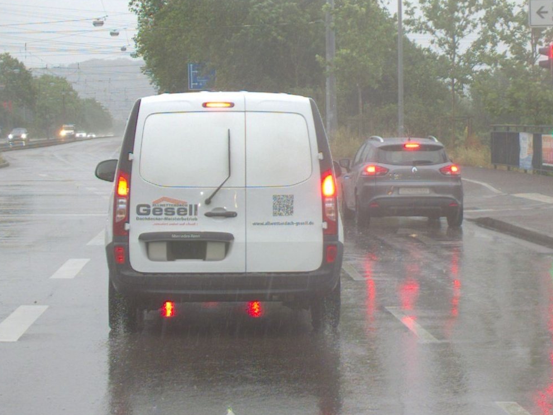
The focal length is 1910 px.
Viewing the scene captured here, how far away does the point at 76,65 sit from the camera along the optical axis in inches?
536

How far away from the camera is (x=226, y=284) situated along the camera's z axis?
13.7 metres

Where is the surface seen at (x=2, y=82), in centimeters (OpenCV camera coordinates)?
(-195, -88, 1355)

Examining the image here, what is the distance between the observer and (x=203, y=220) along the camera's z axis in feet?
44.8

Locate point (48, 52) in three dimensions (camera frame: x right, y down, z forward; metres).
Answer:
(-1.62, -1.10, 13.59)

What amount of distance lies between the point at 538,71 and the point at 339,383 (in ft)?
145

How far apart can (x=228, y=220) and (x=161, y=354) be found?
3.48 feet

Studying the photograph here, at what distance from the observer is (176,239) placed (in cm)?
1356

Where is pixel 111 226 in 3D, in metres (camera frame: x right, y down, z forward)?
(-1.18, 0.13, 13.72)

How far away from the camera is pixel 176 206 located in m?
13.7

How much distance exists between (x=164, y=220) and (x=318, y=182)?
3.72ft

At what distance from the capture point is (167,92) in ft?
45.3

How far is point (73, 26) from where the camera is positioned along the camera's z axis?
13.5 meters

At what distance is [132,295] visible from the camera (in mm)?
13594

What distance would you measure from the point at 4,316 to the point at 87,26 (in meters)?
2.13

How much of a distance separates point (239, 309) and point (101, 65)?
1993 millimetres

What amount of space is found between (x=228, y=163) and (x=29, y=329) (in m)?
2.12

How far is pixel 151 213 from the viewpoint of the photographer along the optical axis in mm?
13671
